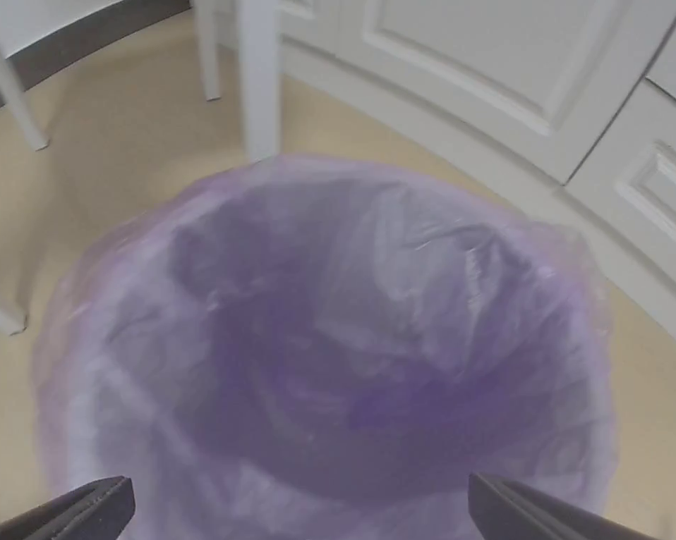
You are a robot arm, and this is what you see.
**Which would the camera see as farther away: the spot at pixel <435, 228> or the spot at pixel <499, 528>?**
The spot at pixel <435, 228>

**How far back from the lens is the spot at pixel <161, 280>?**
15.6 cm

**What's the z-distance of the spot at pixel <332, 55> from the camera?**
57.2 cm

**Give me the direct distance from the spot at pixel <163, 521> to the spot at pixel <161, 280>.**
10.6 cm

**The spot at pixel <475, 311> is how far from the camera?**
21.5 cm

**Which is closest to the camera between the spot at pixel <437, 110> and the spot at pixel <163, 521>?**
The spot at pixel <163, 521>

